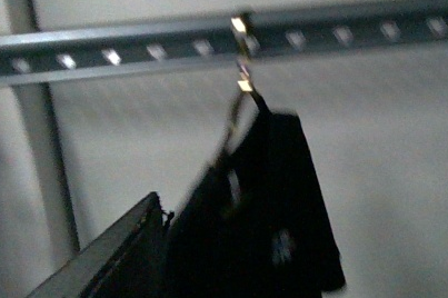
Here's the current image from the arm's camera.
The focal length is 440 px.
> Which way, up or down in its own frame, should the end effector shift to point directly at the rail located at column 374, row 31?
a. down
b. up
a
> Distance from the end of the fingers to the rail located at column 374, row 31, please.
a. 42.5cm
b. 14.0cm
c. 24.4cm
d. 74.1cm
a
